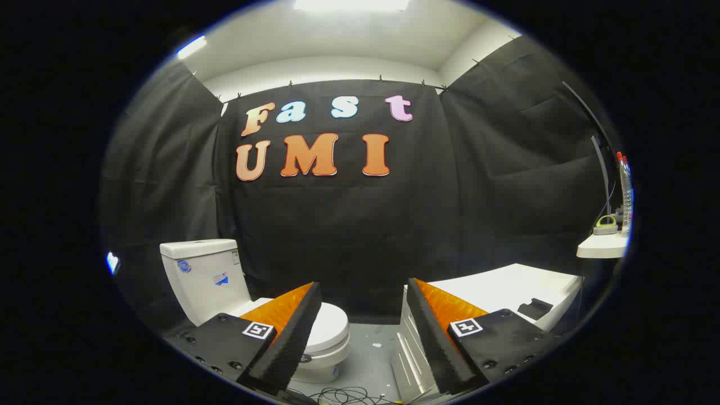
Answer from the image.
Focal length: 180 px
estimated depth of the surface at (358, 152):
1.129 meters
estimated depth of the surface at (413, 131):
1.136 meters
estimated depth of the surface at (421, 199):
1.104 meters
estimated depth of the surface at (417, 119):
1.144 meters
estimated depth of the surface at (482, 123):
0.929 meters
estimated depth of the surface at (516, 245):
0.760 meters
